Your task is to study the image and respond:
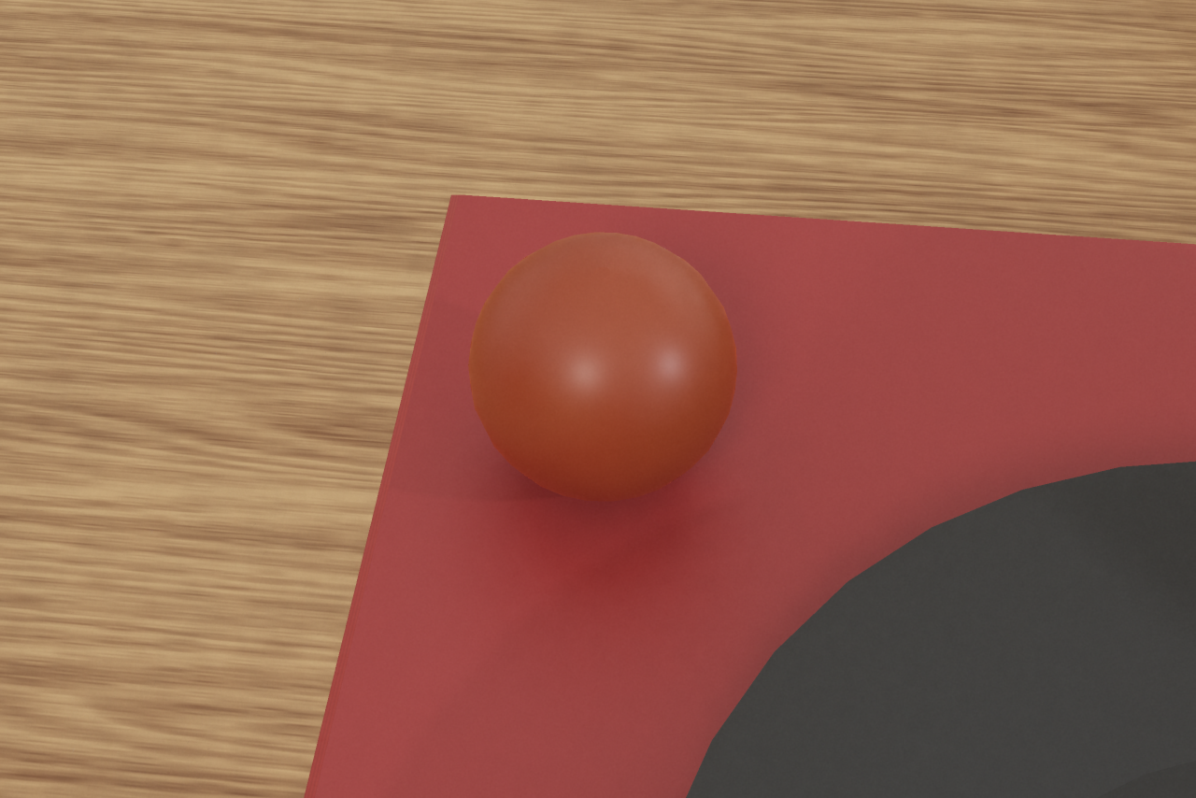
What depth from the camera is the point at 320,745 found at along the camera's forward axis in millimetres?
202

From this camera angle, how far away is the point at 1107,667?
19.6cm

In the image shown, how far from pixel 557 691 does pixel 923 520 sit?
0.063m

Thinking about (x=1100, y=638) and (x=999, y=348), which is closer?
(x=1100, y=638)

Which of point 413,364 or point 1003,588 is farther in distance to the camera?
point 413,364

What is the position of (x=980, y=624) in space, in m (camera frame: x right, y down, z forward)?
(0.051, 0.030, 0.195)

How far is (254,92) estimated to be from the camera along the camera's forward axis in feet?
4.807

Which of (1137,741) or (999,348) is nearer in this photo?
(1137,741)

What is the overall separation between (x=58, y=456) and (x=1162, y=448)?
3.521 feet

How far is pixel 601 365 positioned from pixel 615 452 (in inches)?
0.50

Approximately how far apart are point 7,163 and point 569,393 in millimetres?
1342

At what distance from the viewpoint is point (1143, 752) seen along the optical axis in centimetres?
19.4

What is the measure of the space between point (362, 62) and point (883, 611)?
54.52 inches

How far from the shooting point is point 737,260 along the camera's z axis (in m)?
0.261

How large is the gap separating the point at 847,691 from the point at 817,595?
30 mm

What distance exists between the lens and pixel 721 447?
0.766ft

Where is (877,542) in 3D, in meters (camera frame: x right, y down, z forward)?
(0.042, 0.022, 0.222)

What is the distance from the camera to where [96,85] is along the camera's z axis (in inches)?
58.01

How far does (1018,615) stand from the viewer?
0.197 m

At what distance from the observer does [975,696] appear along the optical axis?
7.54 inches

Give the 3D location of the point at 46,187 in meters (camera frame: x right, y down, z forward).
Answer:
(-0.519, -0.199, 1.376)
